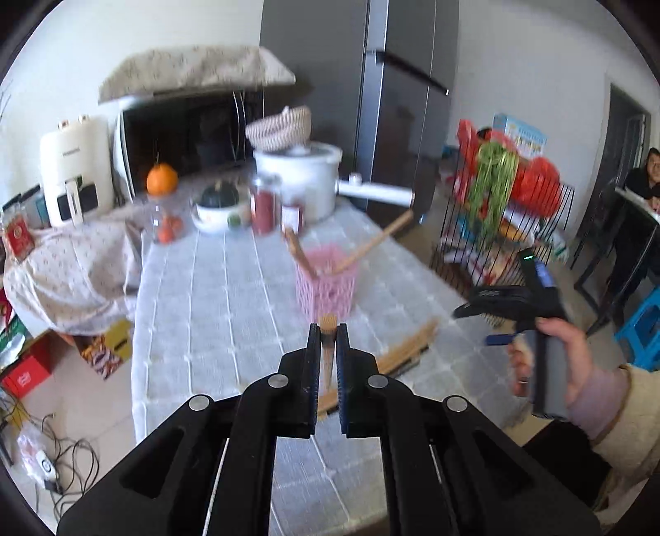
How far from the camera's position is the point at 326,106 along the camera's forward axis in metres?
0.751

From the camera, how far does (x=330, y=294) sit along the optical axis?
0.368 metres

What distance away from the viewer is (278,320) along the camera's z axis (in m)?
0.409

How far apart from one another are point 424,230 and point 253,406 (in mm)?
1490

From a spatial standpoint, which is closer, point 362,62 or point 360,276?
point 360,276

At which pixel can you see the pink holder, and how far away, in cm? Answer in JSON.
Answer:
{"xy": [326, 289], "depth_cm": 35.8}

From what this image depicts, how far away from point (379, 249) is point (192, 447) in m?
0.580

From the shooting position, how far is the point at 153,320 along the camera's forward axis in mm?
367

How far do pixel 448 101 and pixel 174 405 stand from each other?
1.615m

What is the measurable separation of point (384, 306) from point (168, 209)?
0.569 m

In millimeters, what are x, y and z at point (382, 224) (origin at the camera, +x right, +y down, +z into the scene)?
(214, -185, 1009)

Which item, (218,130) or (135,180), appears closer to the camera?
(135,180)

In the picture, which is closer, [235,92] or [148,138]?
[148,138]

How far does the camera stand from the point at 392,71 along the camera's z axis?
1.962 feet

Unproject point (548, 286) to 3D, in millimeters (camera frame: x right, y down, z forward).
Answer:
(239, 18, 201)

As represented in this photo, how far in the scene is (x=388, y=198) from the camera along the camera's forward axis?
2.122ft

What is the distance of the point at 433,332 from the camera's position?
1.306ft

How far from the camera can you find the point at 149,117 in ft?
1.424
